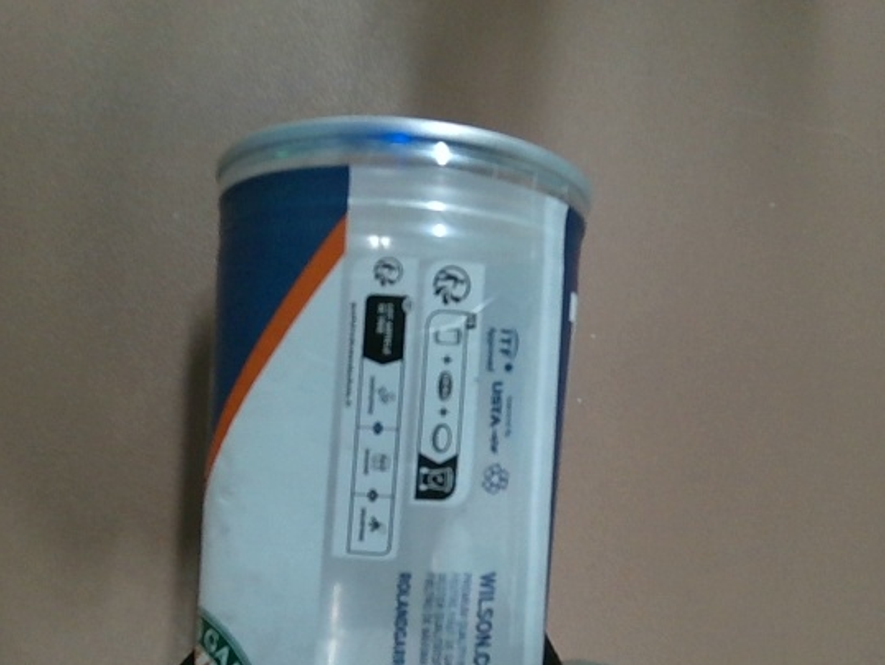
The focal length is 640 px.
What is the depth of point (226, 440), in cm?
9.9
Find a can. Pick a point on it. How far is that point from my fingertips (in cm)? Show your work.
Where the fingertips would meet: at (381, 629), depth: about 16.4 cm
Can: at (398, 254), depth: about 9.5 cm
Ahead = object depth - fingertip depth = 9.5 - 16.4 = -6.9 cm
Right of the fingertips: about 0.7 cm
Down from the fingertips: about -8.1 cm
Total distance = sqrt(ahead^2 + right^2 + down^2) = sqrt((-6.9)^2 + 0.7^2 + (-8.1)^2) = 10.7 cm
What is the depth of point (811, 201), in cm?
21.8
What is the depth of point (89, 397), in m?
0.164
